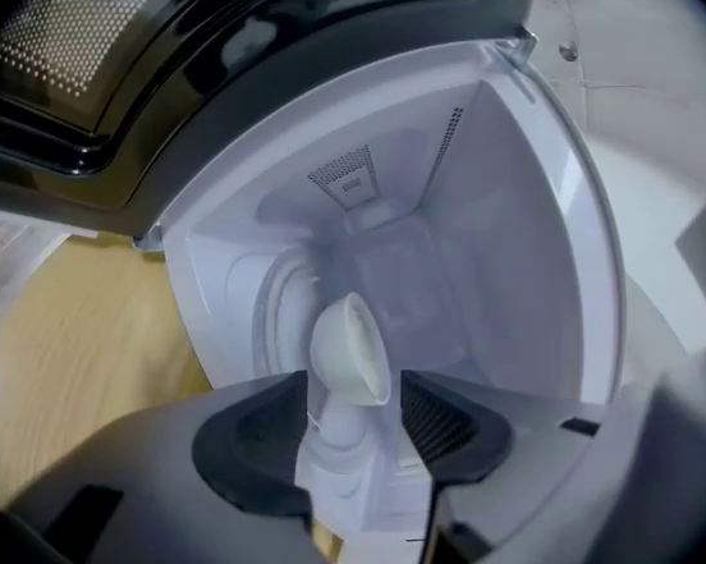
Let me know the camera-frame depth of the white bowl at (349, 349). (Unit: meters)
About 0.145 meters
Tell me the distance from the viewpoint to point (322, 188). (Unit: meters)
About 0.180 meters
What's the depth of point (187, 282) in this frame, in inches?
About 4.0 inches
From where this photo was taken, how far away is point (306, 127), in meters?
About 0.071 meters
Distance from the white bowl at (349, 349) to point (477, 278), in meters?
About 0.190 meters
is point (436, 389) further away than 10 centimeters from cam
No
